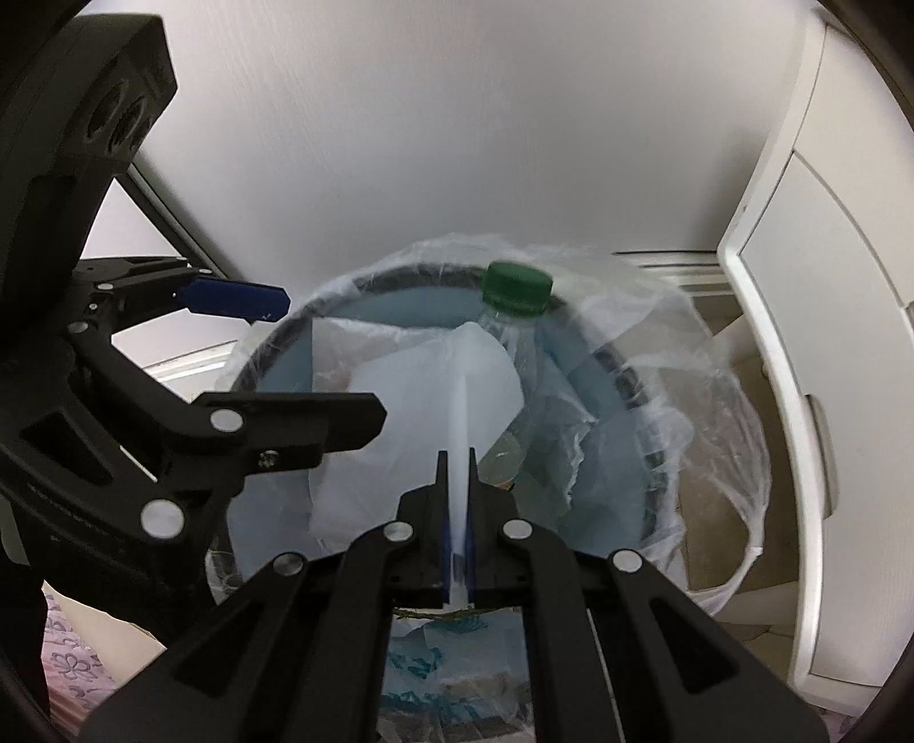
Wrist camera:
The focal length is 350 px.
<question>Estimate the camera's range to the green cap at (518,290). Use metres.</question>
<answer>0.151 metres</answer>
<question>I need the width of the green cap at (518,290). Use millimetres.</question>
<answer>32 millimetres</answer>
